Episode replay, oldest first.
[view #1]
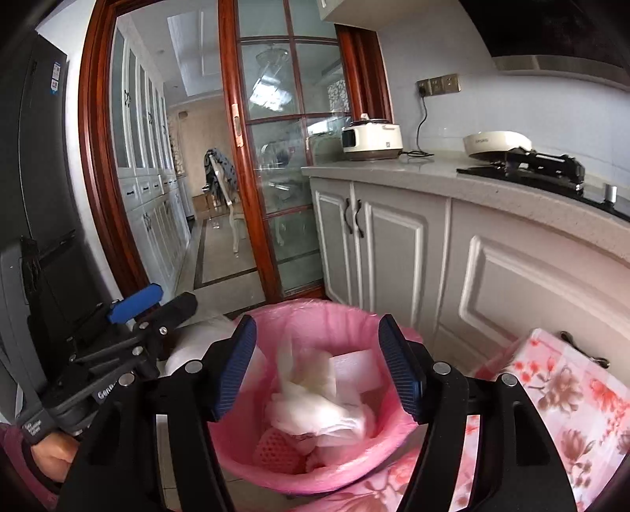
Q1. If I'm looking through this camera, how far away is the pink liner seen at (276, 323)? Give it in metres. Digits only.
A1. 0.326

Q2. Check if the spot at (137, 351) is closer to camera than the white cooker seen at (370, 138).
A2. Yes.

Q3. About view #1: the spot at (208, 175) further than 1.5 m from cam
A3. Yes.

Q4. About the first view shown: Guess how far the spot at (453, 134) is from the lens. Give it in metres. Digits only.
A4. 0.867

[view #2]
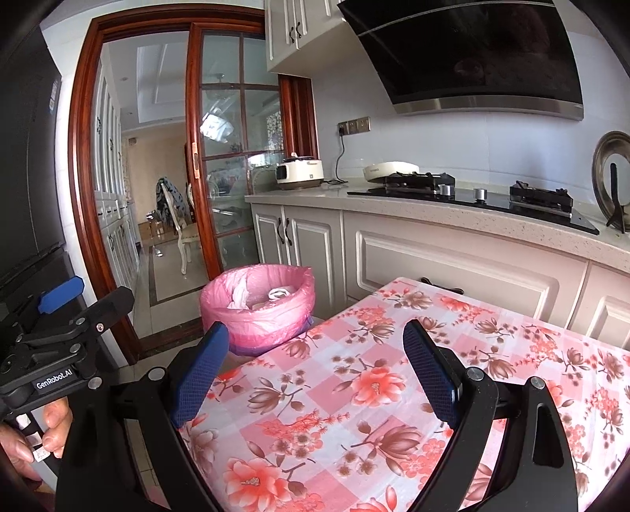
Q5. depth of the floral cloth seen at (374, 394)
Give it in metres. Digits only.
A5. 0.302

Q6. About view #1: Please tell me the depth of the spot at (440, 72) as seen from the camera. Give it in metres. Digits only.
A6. 0.752

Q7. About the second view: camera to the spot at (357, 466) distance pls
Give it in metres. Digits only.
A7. 0.199

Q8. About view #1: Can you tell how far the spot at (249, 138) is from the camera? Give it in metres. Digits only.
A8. 1.047

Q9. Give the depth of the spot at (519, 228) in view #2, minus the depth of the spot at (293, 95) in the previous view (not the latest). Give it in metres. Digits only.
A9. -0.716

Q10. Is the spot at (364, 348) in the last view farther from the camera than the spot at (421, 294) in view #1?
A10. No.

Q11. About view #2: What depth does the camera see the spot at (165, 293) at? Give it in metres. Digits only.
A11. 2.058

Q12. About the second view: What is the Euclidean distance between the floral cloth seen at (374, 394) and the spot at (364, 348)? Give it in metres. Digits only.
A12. 0.103

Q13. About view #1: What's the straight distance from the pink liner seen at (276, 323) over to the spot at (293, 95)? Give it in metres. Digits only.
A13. 1.222

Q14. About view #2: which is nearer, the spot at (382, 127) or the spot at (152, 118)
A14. spot at (382, 127)

